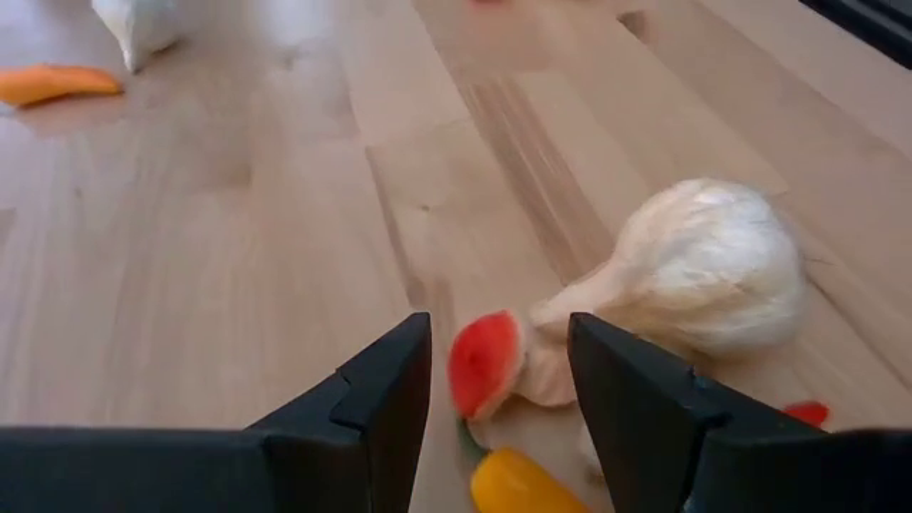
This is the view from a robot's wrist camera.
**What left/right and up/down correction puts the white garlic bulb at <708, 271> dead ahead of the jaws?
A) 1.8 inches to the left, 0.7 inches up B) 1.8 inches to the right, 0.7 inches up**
B)

